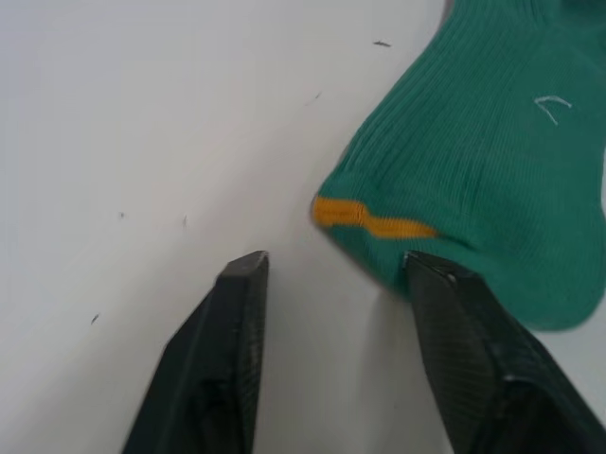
<question>Looking at this photo, what's the depth of pixel (490, 314)?</question>
<answer>7 centimetres</answer>
<question>Tell me the distance from the viewpoint to pixel (152, 295).</question>
<answer>10 centimetres</answer>
<question>what depth is pixel (521, 287) at</question>
<answer>10 centimetres</answer>
<question>So how far away from us is pixel (477, 52) in this picture?</question>
<answer>13 centimetres</answer>
<question>From the camera, how far is pixel (111, 218)?</question>
<answer>10 centimetres</answer>
<question>Find the distance between pixel (420, 279) and the camera.</question>
<answer>8 centimetres</answer>
